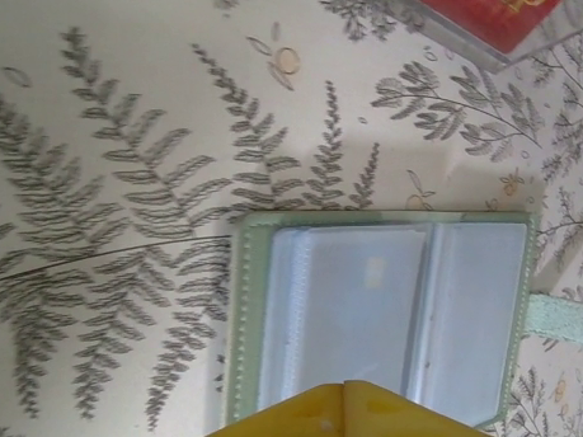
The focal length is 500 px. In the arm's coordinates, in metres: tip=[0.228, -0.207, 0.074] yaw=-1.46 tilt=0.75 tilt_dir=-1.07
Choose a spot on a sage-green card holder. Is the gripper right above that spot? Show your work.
Sage-green card holder: pixel (412, 302)
Where the gripper would land: (203, 319)
Gap right in the image ≈ 0.075 m
Gap up in the image ≈ -0.010 m (measured parallel to the ground, though from here the point appears above the landing spot)
Image right, in the arm's axes = (cos(yaw), sin(yaw)) = (cos(-1.46), sin(-1.46)) = (0.111, -0.994)
Image up, in the arm's axes = (-sin(yaw), cos(yaw)) = (0.994, 0.111)
Move = gap right · image right + gap up · image up = 0.075 · (0.111, -0.994) + (-0.010) · (0.994, 0.111) = (-0.002, -0.076) m
Target = tip + move = (0.228, -0.207) + (-0.002, -0.076) = (0.226, -0.283) m
Length of the move = √((-0.002)² + (-0.076)²) = 0.076 m
Lined up (within 0.02 m)? 0.076 ≥ 0.02, so no
